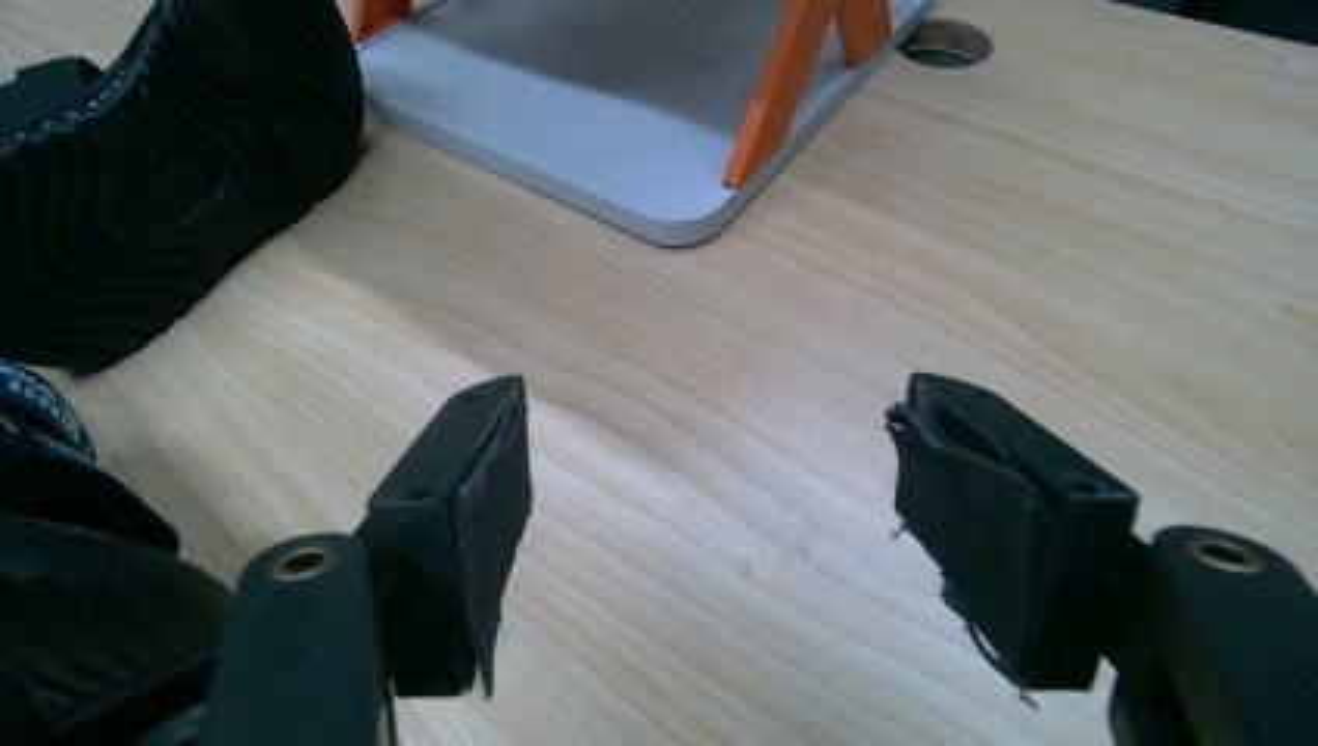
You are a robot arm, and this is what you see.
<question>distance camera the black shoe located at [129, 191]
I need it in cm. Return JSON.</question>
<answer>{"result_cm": 23.5}</answer>
